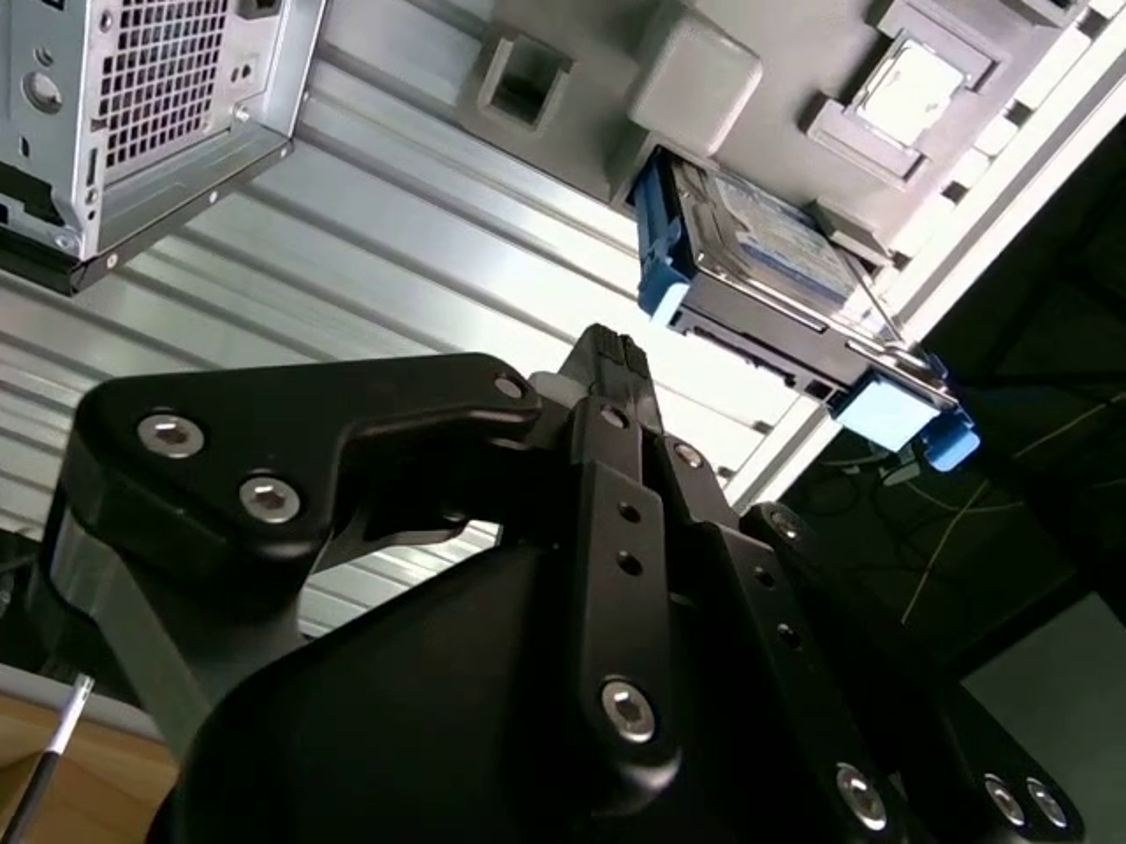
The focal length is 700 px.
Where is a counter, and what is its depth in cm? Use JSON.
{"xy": [403, 229], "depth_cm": 36.2}
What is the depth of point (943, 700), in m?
0.09
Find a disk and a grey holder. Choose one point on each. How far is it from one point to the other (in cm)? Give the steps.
Disk: pixel (771, 240), depth ~ 26.2 cm
Grey holder: pixel (704, 80), depth ~ 18.2 cm
Offset across the image ~ 4.7 cm
Depth offset = 26.2 - 18.2 = 8.0 cm
Distance = sqrt(offset across the image**2 + depth offset**2) = sqrt(4.7**2 + 8.0**2) = 9.3 cm
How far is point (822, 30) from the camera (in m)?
0.29
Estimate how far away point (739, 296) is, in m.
0.21
